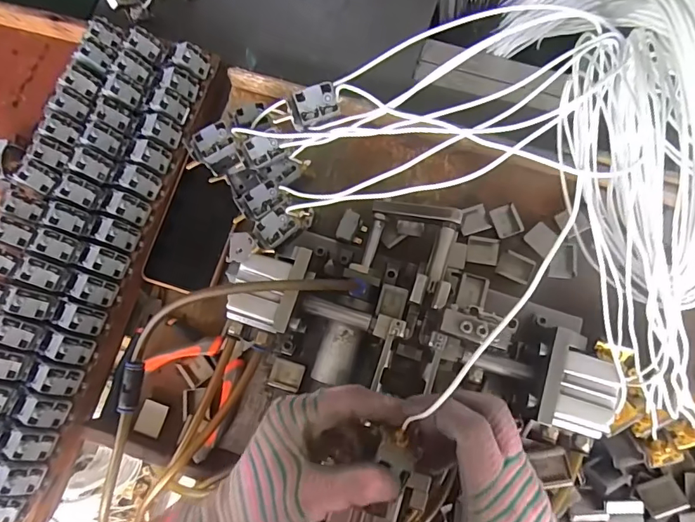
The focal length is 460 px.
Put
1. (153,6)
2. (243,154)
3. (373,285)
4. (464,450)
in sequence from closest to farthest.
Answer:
1. (464,450)
2. (243,154)
3. (373,285)
4. (153,6)

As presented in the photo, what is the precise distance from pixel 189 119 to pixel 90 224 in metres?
0.15

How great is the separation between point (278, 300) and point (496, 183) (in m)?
0.25

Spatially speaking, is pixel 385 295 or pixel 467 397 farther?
pixel 385 295

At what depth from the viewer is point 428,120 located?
296 mm

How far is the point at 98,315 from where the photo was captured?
0.43 metres

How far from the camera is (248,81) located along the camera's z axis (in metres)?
0.50

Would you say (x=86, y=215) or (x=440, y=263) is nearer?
(x=440, y=263)

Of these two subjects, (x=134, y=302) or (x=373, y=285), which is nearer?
(x=373, y=285)

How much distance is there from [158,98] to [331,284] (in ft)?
0.89

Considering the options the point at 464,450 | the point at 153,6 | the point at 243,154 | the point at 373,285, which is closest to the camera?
the point at 464,450

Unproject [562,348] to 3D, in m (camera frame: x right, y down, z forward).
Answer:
(0.164, 0.067, 0.348)

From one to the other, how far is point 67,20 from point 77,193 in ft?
0.81

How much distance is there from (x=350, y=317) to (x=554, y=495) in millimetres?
214

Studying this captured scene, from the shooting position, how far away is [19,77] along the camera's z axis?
22.59 inches

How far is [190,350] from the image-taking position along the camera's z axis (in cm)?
44.6

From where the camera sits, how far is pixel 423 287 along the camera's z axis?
38.3 cm

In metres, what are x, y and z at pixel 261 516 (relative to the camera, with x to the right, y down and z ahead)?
(-0.050, 0.149, 0.271)

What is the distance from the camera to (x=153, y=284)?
48.7 centimetres

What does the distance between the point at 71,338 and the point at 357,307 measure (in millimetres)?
258

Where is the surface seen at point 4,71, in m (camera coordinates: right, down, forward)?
(-0.421, -0.232, 0.578)

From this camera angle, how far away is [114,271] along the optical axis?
0.45 metres

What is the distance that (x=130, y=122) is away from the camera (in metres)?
0.48
